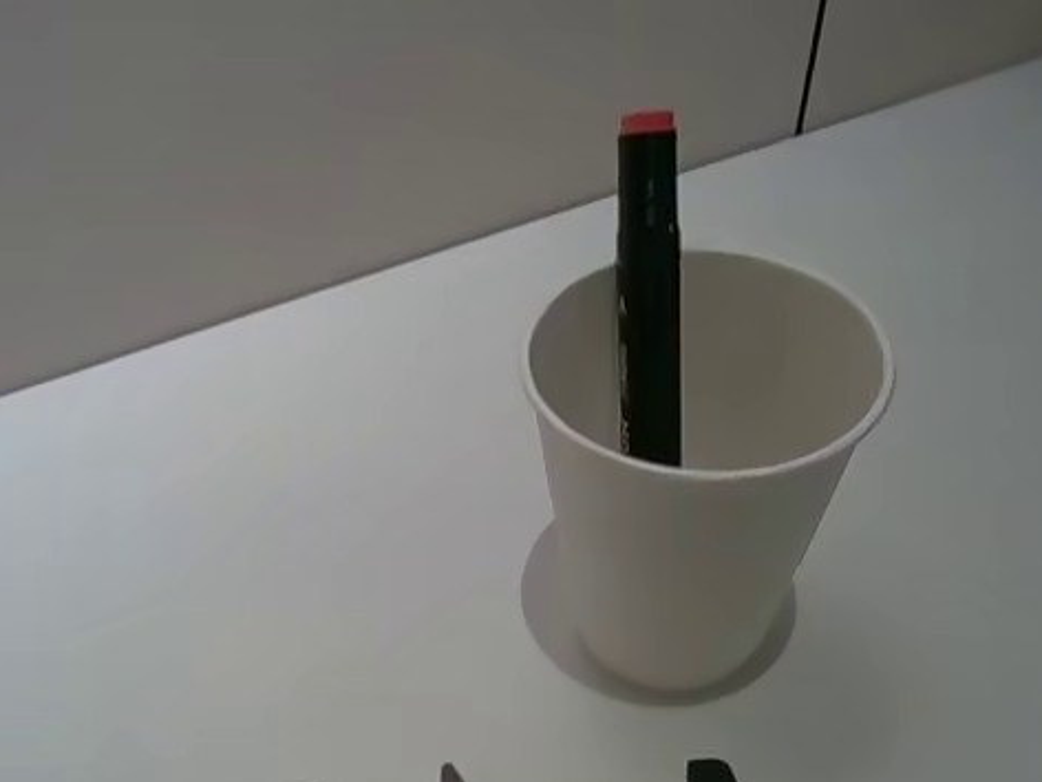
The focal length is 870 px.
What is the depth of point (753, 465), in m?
0.264
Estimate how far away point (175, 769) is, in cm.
26.4
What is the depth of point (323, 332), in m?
0.412
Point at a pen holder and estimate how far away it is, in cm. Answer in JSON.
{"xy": [705, 520], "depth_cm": 19.9}
